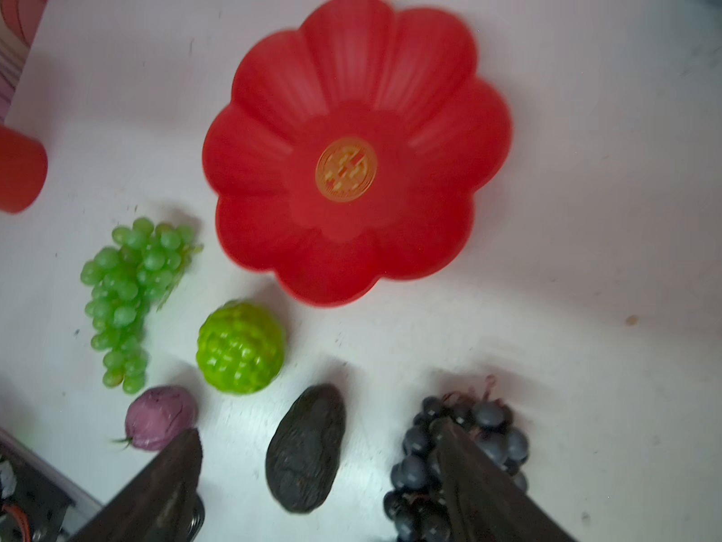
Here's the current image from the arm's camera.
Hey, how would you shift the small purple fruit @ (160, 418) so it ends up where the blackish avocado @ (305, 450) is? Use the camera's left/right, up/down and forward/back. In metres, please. 0.132 right; 0.002 down; 0.044 back
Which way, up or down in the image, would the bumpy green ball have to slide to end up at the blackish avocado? down
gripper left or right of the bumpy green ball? right
